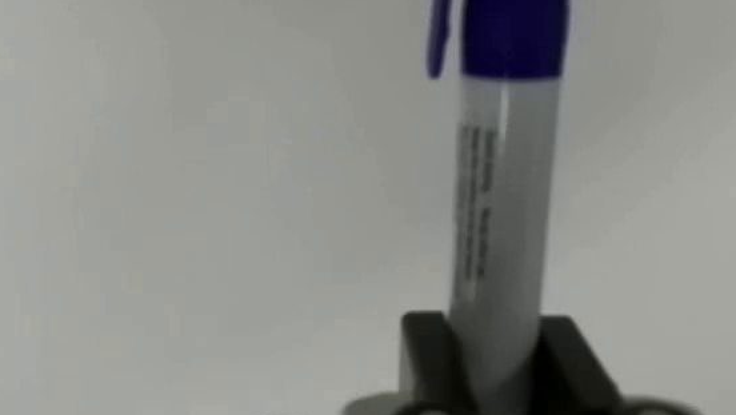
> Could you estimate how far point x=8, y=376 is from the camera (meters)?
0.447 m.
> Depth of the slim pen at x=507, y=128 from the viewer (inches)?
5.7 in.
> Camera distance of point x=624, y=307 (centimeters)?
44.2 cm.
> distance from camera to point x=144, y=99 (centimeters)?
35.8 cm.
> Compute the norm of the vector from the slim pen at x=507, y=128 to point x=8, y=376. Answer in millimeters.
368 mm.
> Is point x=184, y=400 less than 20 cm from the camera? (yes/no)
No.
